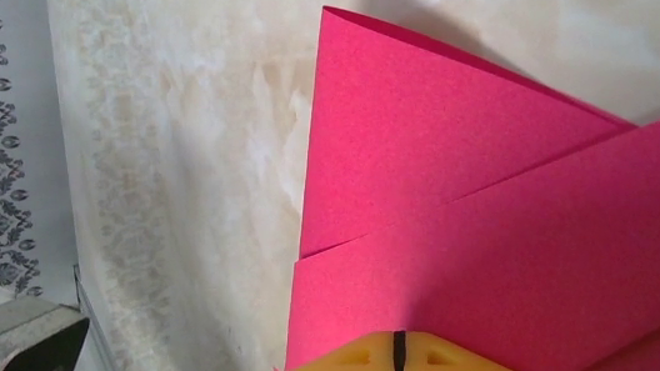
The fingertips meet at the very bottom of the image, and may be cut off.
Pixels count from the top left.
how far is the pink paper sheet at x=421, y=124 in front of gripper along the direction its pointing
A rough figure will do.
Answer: 1 centimeter
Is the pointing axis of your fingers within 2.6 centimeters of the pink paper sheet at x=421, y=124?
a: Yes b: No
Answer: b
